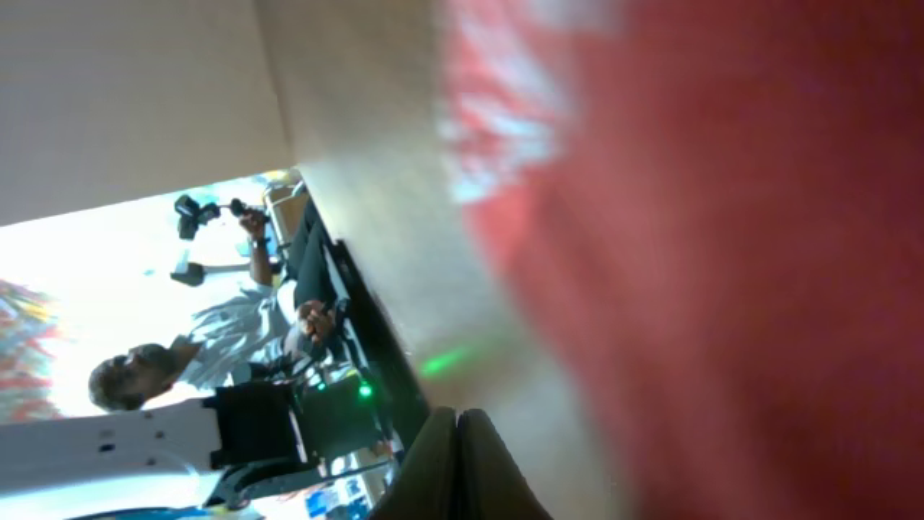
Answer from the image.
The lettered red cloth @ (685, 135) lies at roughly 92 millimetres from the camera.
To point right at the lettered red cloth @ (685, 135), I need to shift 45 millimetres to the right and 55 millimetres up.
